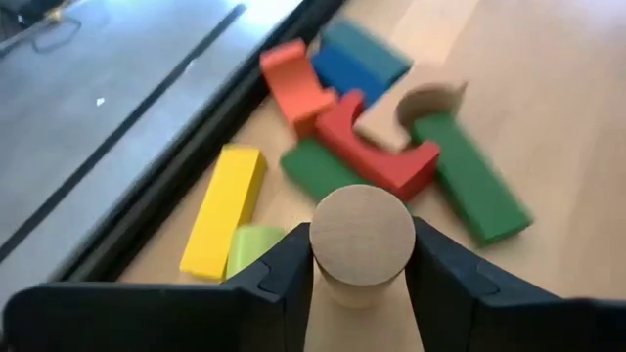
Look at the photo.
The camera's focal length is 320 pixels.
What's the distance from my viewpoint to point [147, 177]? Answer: About 18.9 centimetres.
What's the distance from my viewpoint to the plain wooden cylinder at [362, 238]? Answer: About 8.5 centimetres.
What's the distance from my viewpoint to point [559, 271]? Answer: About 14.4 centimetres.
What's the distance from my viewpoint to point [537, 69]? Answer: About 20.0 centimetres.
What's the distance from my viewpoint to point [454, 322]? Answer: About 6.7 centimetres.
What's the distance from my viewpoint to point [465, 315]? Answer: About 6.3 centimetres.
